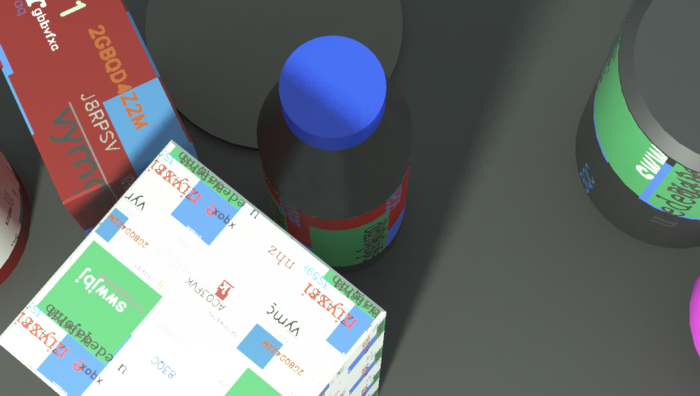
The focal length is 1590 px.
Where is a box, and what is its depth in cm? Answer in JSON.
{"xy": [87, 97], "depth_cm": 43.1}
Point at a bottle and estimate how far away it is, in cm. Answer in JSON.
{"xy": [337, 153], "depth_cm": 46.1}
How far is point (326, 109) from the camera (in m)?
0.444
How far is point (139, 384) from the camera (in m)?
0.388
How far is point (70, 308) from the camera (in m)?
0.393
